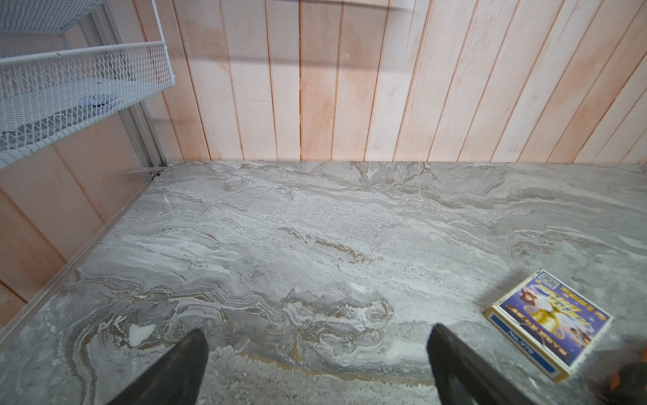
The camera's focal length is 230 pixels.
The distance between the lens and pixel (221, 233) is 28.9 cm.
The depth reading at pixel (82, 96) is 20.2 cm.
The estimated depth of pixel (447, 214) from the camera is 33.3 cm.
